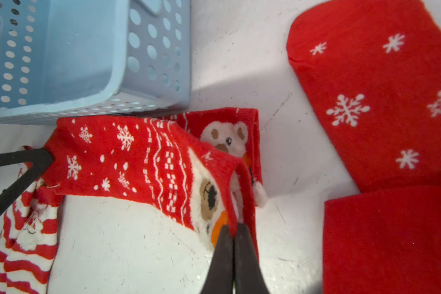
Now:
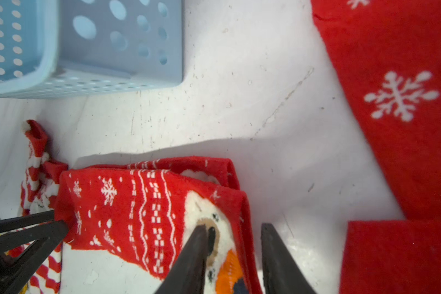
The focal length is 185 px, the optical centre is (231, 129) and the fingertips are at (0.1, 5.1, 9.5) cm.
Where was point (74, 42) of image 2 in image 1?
[127, 74]
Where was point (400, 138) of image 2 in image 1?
[351, 137]
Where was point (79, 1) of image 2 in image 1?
[131, 47]
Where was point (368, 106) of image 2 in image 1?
[329, 117]
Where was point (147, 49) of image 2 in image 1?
[168, 79]
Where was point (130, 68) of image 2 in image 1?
[157, 93]
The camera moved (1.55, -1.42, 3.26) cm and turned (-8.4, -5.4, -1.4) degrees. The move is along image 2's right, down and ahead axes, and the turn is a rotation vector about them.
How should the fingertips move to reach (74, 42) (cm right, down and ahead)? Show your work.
Match in image 1: (127, 74)
Lens distortion: small
With the camera's turn undone = (127, 74) rotated by (8.4, 5.4, 1.4) degrees = (146, 44)
Disparity in x = 146 - 74 = 72 px
Pixels from centre = 146 - 231 = -85 px
Depth = (focal length * move right - pixels from centre * move ahead) / disparity = (185 * 1.55 - (-85) * 3.26) / 72 = (286.75 - (-277.1)) / 72 = 563.85 / 72 = 7.8 cm
Right of the camera ~ -6.7 cm
Down from the camera ~ -3.4 cm
From the fingertips = (right, down, depth) - fingertips = (-6.7, -3.4, 7.8) - (0.1, 5.1, 9.5) = (-6.8, -8.5, -1.7) cm
Between the fingers? no
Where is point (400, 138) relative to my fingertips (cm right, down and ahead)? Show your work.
Match in image 1: (351, 137)
Lens distortion: small
With the camera's turn undone = (351, 137) rotated by (8.4, 5.4, 1.4) degrees = (378, 113)
Disparity in y = 113 - 138 = -25 px
Pixels from centre = 113 - 129 = -16 px
Depth = (focal length * move down - pixels from centre * move ahead) / disparity = (185 * (-1.42) - (-16) * 3.26) / (-25) = (-262.7 - (-52.16)) / (-25) = -210.54 / (-25) = 8.4 cm
Right of the camera = (x - centre x) * depth / focal length = (400 - 231) * 8.4 / 185 = 7.7 cm
Down from the camera = (y - centre y) * depth / focal length = (138 - 129) * 8.4 / 185 = 0.4 cm
From the fingertips = (right, down, depth) - fingertips = (7.7, 0.4, 8.4) - (0.1, 5.1, 9.5) = (7.6, -4.7, -1.1) cm
Between the fingers? no
